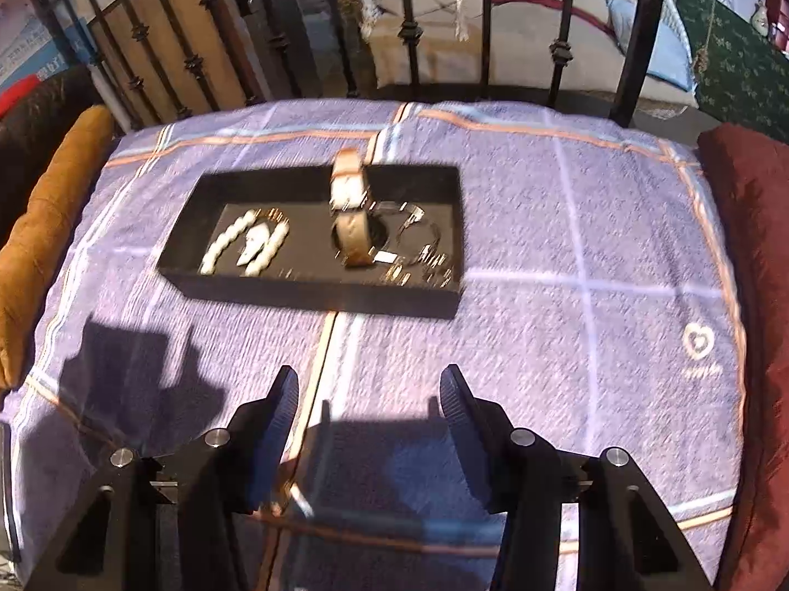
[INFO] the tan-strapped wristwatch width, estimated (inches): 0.8
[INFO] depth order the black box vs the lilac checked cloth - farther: black box
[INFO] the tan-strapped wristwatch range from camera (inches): 7.4
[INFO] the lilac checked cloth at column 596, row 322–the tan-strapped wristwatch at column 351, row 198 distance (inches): 6.7
